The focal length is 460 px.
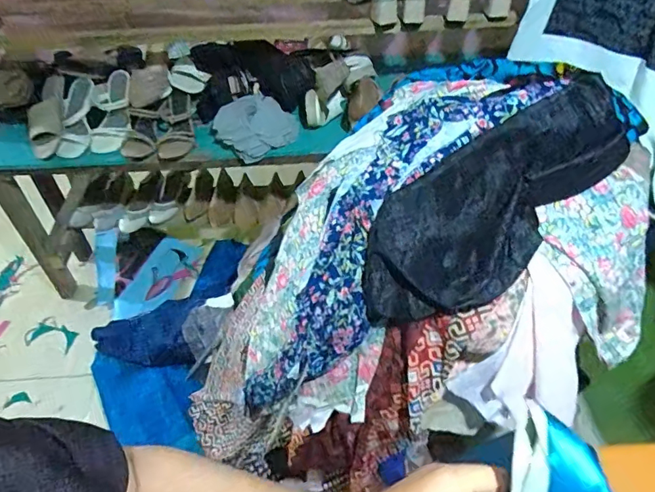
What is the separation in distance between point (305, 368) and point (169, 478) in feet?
1.52

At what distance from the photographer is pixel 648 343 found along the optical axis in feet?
3.77

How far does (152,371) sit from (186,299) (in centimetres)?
25.0

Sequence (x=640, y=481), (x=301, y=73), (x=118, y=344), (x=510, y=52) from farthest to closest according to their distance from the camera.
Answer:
(x=118, y=344), (x=301, y=73), (x=510, y=52), (x=640, y=481)

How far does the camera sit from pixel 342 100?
118.8 cm

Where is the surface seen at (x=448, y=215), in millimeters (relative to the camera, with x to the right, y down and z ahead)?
(176, -45, 679)

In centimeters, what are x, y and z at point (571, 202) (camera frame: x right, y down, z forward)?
(38.4, -6.8, 73.9)

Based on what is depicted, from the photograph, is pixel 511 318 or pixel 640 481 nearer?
pixel 640 481

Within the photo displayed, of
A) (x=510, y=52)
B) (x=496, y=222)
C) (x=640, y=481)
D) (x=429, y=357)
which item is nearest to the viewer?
(x=640, y=481)

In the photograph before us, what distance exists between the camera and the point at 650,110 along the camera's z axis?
0.99m

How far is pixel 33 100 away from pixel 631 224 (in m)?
1.29

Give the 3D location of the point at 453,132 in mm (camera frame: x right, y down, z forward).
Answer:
(194, -175, 714)

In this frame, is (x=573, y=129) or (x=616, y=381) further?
(x=616, y=381)

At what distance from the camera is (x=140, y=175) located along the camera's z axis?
1.50 m

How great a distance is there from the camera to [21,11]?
1067 millimetres

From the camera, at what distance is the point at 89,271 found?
1.58 m

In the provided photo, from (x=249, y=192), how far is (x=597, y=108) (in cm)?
113.3

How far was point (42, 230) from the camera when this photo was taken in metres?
1.30

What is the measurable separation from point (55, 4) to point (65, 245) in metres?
0.70

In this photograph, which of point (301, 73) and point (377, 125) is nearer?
point (377, 125)

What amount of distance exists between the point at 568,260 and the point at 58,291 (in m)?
1.49

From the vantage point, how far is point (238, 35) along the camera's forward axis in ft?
3.59

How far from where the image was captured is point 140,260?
167.3 centimetres
